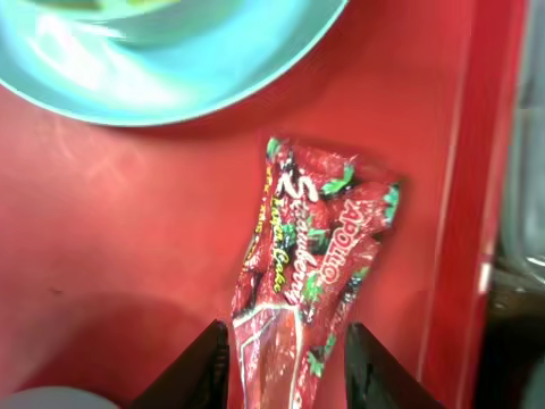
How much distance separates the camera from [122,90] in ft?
0.52

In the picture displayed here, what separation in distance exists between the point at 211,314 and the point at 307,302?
0.04m

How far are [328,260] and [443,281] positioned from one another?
4.9 cm

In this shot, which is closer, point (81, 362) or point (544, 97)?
point (544, 97)

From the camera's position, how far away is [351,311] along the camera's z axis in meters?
0.15

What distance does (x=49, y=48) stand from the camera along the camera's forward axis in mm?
162

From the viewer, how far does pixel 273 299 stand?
0.470ft

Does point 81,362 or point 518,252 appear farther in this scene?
point 81,362

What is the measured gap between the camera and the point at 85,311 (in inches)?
6.42

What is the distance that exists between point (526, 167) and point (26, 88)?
20.2 cm

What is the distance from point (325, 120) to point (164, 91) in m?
0.07

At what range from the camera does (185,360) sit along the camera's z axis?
2.80 inches

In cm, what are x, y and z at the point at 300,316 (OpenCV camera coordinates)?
(1.1, 4.3, 14.2)

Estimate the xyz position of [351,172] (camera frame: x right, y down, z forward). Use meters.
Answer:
(0.032, -0.013, 0.147)

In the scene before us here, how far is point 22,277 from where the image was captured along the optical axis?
16.6 cm

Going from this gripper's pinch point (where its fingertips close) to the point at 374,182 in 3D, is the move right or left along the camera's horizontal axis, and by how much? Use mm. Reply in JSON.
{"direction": "right", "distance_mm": 38}

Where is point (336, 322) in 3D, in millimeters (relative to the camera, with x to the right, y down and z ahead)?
(25, 46, 144)

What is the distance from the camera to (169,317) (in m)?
0.16

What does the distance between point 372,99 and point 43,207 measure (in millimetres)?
151

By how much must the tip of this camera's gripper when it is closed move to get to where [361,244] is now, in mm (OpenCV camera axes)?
(32, -18, 50)

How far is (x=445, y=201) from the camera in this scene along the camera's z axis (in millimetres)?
151

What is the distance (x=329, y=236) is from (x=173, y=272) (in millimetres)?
69

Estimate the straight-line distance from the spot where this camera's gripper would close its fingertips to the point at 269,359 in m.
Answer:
0.06

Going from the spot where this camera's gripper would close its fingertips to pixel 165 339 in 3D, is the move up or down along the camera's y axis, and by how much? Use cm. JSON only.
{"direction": "down", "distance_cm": 2.3}
